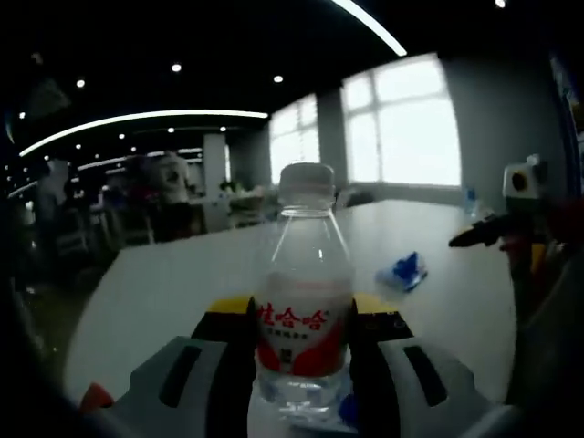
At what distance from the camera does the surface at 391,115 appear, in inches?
86.1 in from the camera.

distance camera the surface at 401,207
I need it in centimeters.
The depth is 150.2 cm.

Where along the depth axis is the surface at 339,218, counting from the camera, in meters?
Roughly 1.205 m.

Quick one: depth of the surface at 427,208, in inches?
Depth: 54.9 in.

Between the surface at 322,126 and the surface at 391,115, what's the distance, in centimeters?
Around 135.4 cm, point to point.

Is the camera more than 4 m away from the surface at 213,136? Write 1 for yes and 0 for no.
1

